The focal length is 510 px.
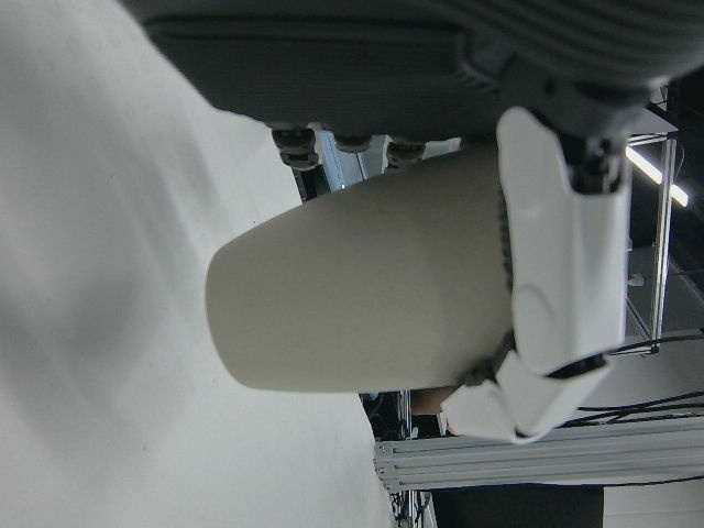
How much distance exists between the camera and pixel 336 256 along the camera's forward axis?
0.403 feet

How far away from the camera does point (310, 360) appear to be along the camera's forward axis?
141 millimetres

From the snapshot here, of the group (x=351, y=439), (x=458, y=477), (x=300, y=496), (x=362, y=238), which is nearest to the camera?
(x=362, y=238)

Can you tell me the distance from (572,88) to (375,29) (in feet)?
0.094

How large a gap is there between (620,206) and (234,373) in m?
0.125

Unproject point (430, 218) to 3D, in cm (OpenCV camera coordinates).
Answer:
(1.7, -1.0, 11.4)

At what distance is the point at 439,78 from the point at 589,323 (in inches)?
1.81

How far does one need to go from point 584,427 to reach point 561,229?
0.630m

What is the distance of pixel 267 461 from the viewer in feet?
1.131

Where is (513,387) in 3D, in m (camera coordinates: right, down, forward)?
(0.034, 0.027, 0.108)

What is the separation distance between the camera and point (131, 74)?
0.831 ft

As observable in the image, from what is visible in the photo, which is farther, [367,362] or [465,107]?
[367,362]

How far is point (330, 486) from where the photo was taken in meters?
0.468

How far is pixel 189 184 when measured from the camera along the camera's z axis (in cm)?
29.4

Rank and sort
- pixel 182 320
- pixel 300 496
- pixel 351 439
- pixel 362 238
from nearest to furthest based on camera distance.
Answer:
pixel 362 238 < pixel 182 320 < pixel 300 496 < pixel 351 439

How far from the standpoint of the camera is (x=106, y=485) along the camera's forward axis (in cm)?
19.6

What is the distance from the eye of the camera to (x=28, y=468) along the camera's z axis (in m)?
0.164

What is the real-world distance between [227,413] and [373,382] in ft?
0.604

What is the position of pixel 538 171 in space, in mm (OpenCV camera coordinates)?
(28, -14, 76)

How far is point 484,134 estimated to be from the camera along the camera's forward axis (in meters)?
0.114

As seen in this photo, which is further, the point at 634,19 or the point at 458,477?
the point at 458,477

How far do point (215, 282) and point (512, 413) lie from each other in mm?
86

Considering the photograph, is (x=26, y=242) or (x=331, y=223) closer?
(x=331, y=223)
